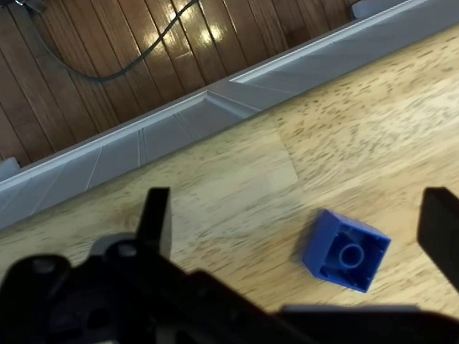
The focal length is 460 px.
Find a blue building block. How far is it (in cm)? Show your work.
Location: (346, 250)
Opposite edges: (311, 238), (379, 266)
Span in the image = √((379 − 311)² + (266 − 238)²) = 74 px
Real span ≈ 3.6 cm
Depth = focal length × real span / span in the image = 460 × 3.6 / 74 = 22.4 cm
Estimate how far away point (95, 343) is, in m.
0.116
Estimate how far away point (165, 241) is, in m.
0.135
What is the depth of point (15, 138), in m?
1.133
